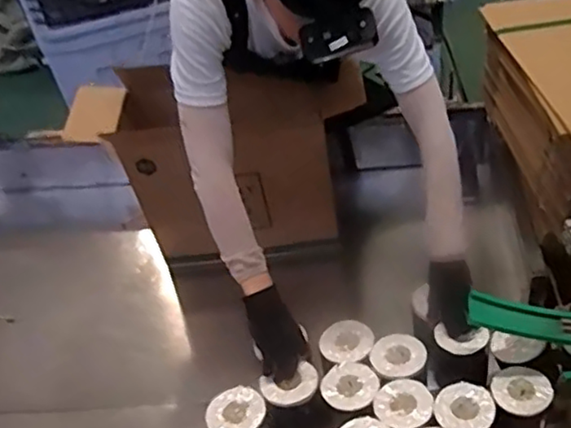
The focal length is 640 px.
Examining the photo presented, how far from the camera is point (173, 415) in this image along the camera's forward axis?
120.8 cm

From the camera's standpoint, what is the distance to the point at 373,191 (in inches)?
66.77

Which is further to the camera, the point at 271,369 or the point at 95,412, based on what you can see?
the point at 95,412

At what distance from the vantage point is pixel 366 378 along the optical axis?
100.9 centimetres

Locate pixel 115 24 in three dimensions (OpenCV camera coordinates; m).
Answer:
(-0.658, -0.738, 2.822)

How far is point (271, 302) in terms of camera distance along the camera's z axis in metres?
1.063

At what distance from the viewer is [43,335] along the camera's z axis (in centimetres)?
141.7

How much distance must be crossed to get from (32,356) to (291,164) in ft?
2.204

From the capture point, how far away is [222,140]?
1.114 metres

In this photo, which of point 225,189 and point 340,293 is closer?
point 225,189

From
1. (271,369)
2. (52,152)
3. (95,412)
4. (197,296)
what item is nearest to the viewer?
(271,369)

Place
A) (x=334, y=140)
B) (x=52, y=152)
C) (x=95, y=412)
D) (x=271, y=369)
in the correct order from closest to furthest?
(x=271, y=369) → (x=95, y=412) → (x=334, y=140) → (x=52, y=152)

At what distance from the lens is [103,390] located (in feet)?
4.392

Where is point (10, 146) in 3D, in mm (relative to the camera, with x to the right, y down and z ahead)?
(-657, -155, 1717)

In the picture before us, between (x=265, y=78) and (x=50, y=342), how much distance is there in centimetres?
70.3

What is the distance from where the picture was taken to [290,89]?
1283 millimetres

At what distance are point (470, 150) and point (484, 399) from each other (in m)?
0.771

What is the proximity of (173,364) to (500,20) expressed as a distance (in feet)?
3.073

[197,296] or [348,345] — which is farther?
[197,296]

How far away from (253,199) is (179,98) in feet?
0.992

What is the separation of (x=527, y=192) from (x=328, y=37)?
51.8cm

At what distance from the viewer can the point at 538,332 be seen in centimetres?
94.2

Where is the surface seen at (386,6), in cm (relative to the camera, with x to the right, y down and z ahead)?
(16.4, -32.5, 105.9)
